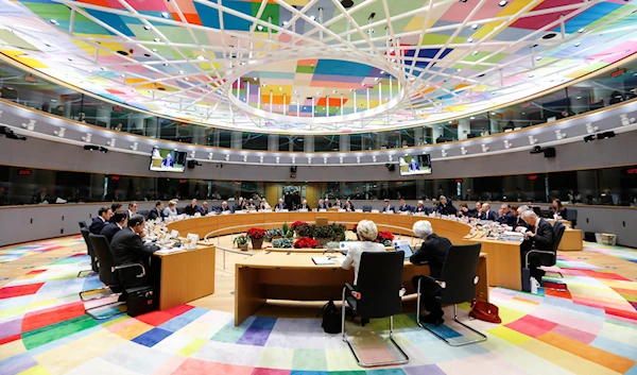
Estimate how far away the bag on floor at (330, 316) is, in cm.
297.8
